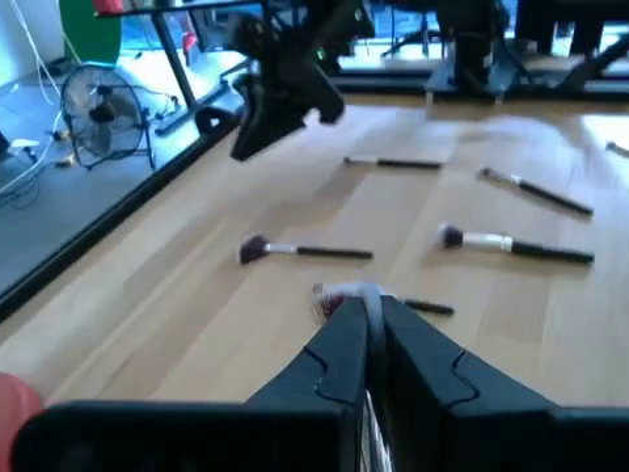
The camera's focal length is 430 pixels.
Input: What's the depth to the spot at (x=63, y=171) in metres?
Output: roughly 2.71 meters
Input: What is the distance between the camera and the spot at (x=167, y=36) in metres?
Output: roughly 2.81 meters
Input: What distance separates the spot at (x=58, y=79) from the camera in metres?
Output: roughly 3.73 meters
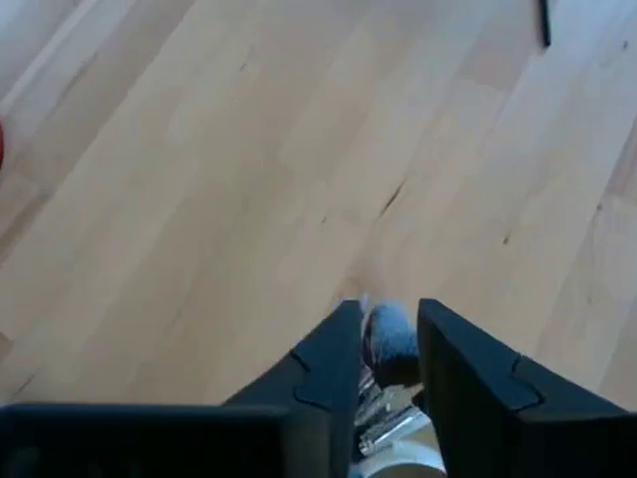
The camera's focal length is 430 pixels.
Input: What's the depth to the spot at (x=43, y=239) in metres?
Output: roughly 0.34 meters
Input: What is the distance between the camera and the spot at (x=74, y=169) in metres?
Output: roughly 0.35 meters
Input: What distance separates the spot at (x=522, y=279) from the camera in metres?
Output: roughly 0.31 meters
